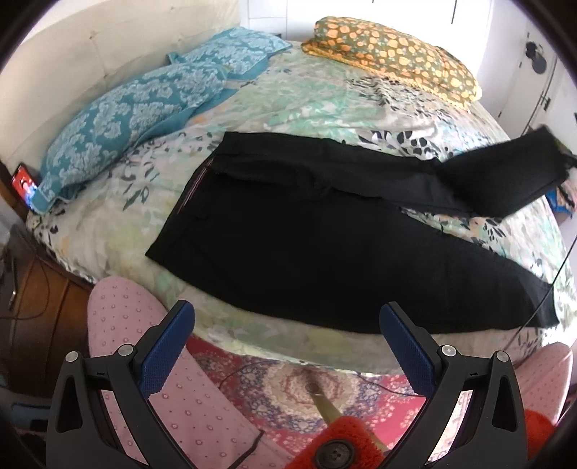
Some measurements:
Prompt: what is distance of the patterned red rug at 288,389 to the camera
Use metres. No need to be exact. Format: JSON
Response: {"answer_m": 0.55}

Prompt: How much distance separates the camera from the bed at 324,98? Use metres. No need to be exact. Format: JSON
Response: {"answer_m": 0.60}

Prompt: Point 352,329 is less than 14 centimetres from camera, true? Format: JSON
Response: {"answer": false}

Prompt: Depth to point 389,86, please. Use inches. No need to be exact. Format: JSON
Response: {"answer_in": 29}

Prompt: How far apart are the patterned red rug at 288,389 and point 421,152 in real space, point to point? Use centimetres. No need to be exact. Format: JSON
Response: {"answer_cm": 77}

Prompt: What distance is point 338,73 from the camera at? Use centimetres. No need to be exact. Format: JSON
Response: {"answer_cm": 79}

